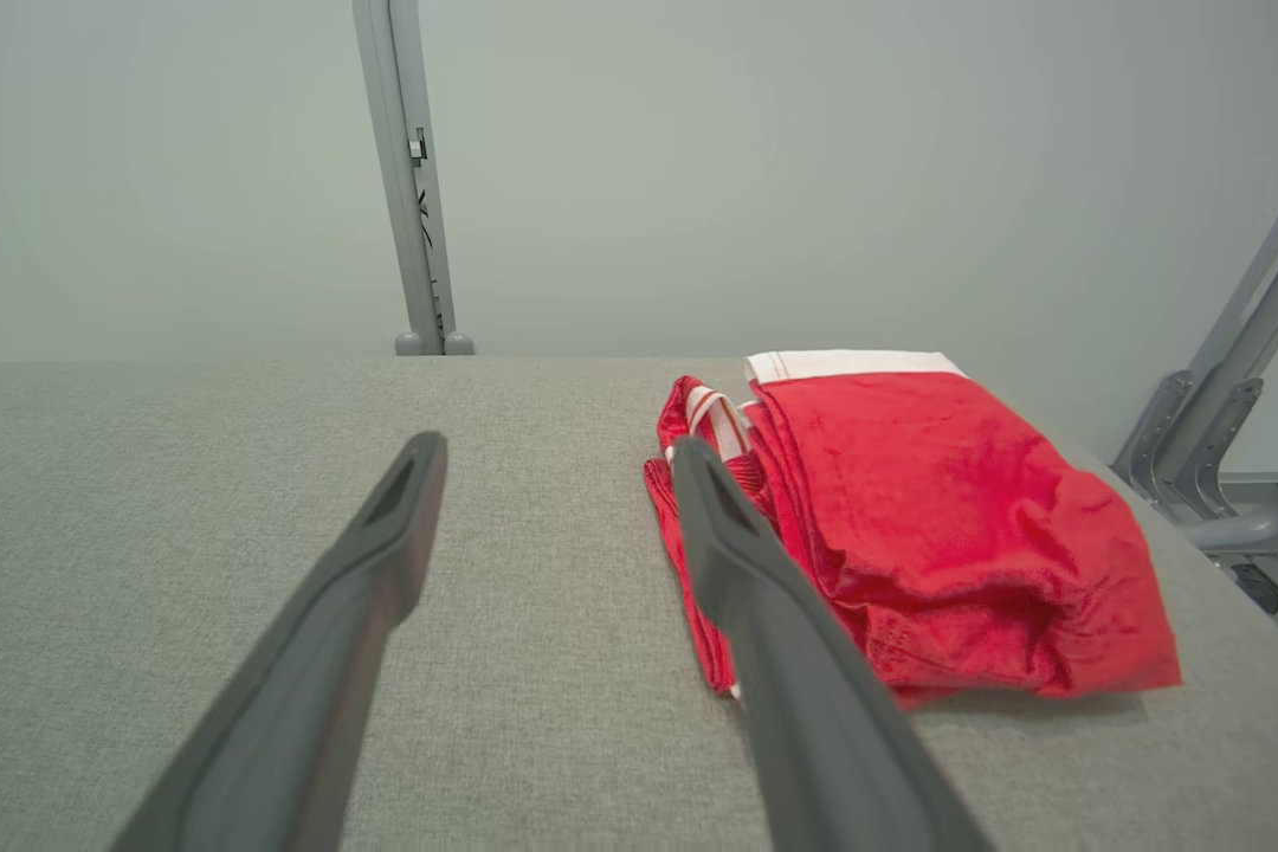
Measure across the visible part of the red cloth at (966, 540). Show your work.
Real size ≈ 17.7 cm
Edge pixels: (829, 352), (1078, 695)
Size in pixels = √((1078 - 829)² + (695 - 352)²) = 424 px
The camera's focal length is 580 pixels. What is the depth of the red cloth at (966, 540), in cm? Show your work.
Depth = focal length · real size / size in pixels = 580 · 17.7 / 424 = 24.2 cm
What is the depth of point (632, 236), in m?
0.703
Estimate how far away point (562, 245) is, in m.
0.717
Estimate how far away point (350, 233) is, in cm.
72.5
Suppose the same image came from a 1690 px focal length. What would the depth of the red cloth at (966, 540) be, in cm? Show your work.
Depth = focal length · real size / size in pixels = 1690 · 17.7 / 424 = 70.5 cm
